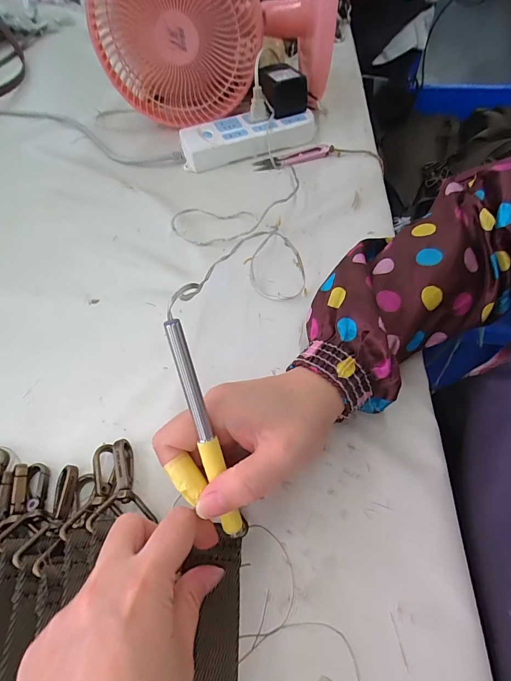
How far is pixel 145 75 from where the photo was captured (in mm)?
537

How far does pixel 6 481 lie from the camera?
0.798ft

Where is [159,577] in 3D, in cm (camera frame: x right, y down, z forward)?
(-4.4, 10.8, 16.5)

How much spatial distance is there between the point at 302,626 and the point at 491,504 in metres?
0.13

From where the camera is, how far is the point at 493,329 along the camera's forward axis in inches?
11.78

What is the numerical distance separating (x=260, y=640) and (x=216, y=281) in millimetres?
273

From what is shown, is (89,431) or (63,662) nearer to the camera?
(63,662)

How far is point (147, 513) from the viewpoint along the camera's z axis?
0.776ft

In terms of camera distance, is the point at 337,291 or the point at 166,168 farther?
the point at 166,168

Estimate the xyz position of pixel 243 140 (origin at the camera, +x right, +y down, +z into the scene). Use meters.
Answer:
(-0.016, -0.266, 0.482)

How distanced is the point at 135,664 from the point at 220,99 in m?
0.62

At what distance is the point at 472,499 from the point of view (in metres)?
0.23

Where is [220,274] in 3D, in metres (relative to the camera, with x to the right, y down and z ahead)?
(-0.035, -0.066, 0.359)

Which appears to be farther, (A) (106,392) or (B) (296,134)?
(B) (296,134)

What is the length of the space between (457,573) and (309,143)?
49.8 centimetres

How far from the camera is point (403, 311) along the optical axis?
252 millimetres

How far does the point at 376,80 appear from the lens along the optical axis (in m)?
1.04

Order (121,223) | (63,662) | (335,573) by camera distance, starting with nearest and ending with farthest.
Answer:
(63,662) < (335,573) < (121,223)

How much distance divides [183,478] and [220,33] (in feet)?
1.77

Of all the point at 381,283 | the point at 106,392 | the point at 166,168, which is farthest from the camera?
the point at 166,168

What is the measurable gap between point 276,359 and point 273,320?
0.143ft

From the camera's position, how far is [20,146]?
0.57 meters

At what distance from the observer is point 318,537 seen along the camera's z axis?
0.745 ft
